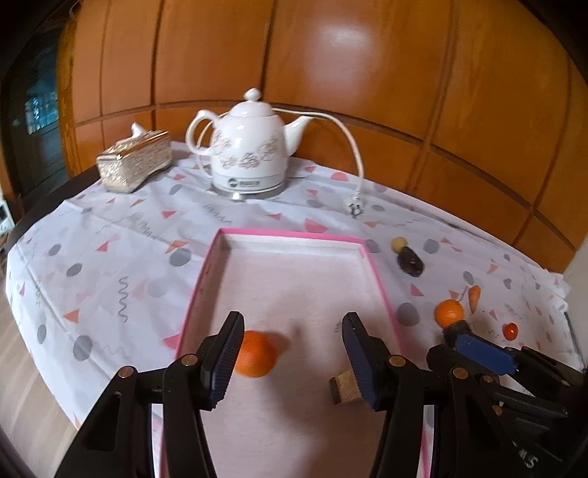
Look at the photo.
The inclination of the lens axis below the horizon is 38°.
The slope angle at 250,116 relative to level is 44°.
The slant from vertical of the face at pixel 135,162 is 1°.
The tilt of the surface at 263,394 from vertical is 89°.
